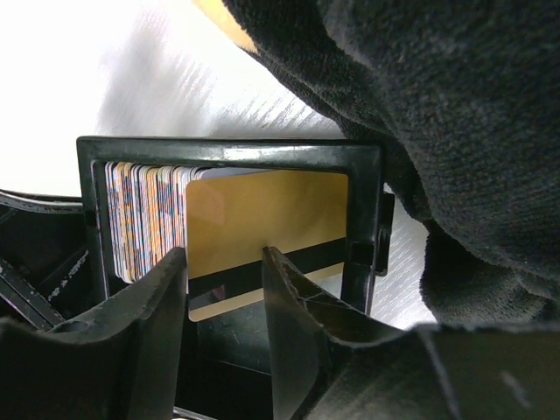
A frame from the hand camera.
Sideways adjustment for the black tray at (226, 150) in cm?
Right: 0.1 centimeters
How distant is the credit cards at (138, 219) from the gripper fingertips in cm?
3.7 centimeters
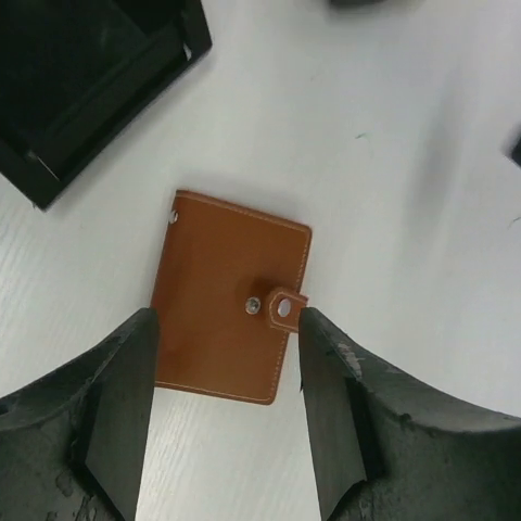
Sideways adjustment for the black tray at (49, 179) in cm?
Left: 7.7 centimeters
How distant is the wallet at (231, 293) from the gripper fingertips in cm?
10.6 centimeters
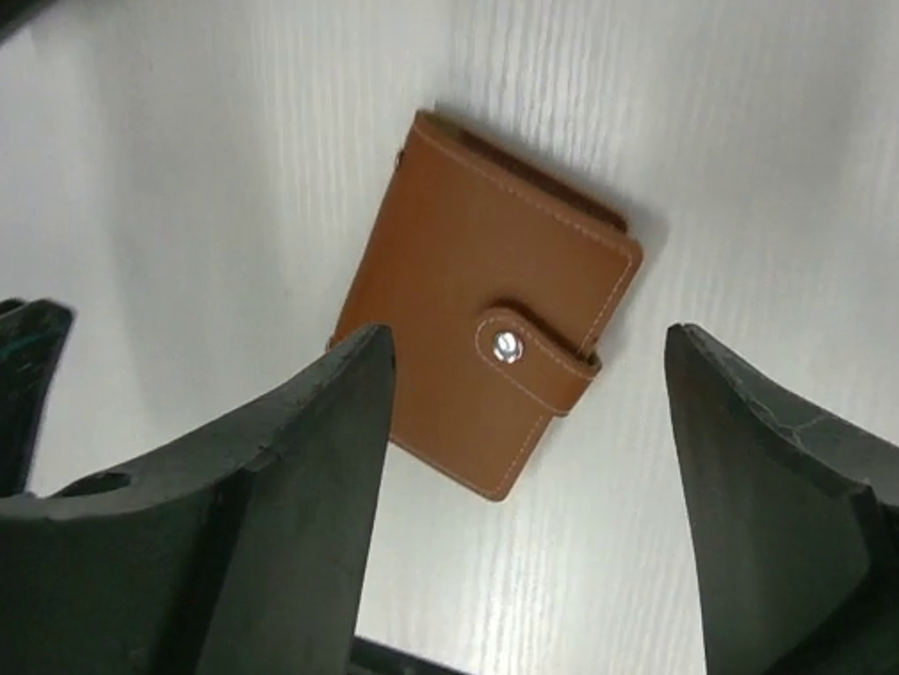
Sideways adjustment for the wallet at (488, 305) in cm?
Left: 1.2 centimeters
